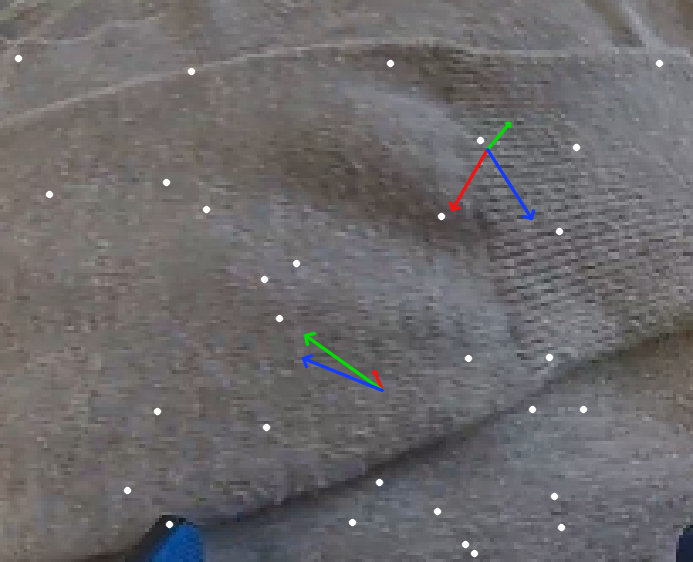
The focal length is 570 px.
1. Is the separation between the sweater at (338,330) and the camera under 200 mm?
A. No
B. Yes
B
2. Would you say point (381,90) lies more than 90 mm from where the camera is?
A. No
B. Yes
B
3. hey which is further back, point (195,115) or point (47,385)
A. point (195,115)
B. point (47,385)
A
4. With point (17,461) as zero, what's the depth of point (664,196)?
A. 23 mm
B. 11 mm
A
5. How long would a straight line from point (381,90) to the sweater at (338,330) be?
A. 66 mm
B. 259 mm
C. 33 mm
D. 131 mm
A
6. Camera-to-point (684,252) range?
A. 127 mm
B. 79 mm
A
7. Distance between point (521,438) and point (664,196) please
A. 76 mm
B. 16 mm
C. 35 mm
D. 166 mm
A
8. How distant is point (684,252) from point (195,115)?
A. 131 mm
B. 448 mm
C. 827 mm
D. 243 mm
A
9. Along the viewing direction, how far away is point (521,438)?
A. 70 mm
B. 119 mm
B
